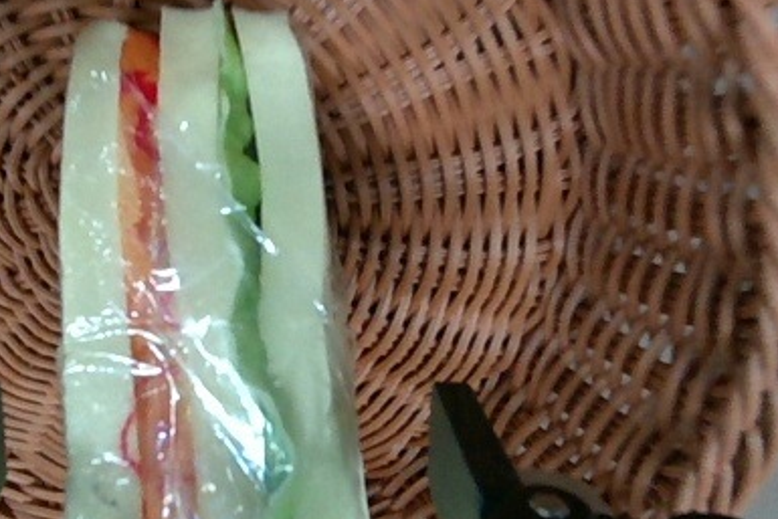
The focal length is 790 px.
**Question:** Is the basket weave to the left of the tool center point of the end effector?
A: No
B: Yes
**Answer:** A

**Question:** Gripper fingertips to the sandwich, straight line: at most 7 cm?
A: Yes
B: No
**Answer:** A

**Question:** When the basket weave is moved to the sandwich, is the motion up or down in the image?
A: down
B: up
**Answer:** A

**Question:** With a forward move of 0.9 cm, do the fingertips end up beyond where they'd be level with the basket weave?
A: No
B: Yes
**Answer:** A

